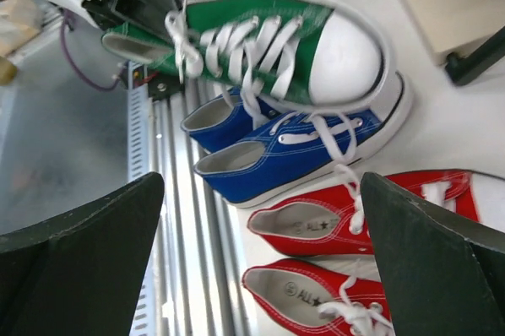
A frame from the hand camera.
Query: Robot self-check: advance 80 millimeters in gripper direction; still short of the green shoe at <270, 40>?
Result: Yes
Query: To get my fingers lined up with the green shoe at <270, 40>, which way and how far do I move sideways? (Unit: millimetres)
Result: 5 right
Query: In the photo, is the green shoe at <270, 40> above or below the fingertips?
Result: Above
